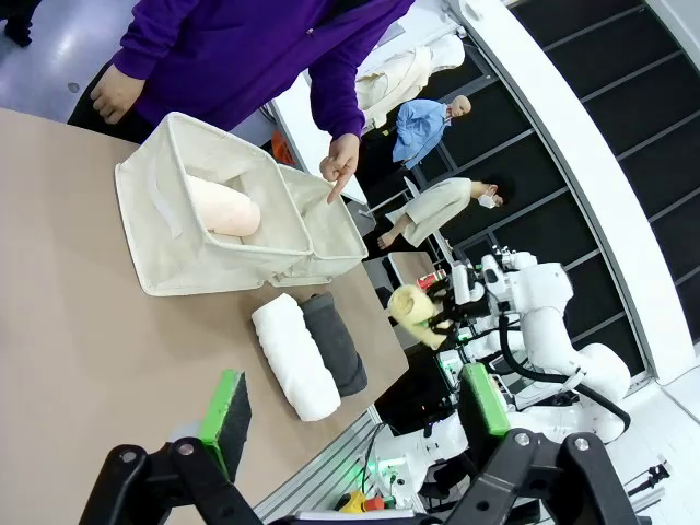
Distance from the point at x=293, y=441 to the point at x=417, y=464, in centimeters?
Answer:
It comes to 56.0 cm.
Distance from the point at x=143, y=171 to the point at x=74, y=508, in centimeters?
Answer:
It comes to 43.1 cm.
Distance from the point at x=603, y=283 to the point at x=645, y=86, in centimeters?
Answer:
It comes to 235.4 cm.
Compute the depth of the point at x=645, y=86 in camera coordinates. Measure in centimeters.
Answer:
It's 325.3 cm away.
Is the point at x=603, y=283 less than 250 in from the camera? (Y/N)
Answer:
Y.
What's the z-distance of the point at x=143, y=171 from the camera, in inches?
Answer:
Somewhere near 19.3 in.
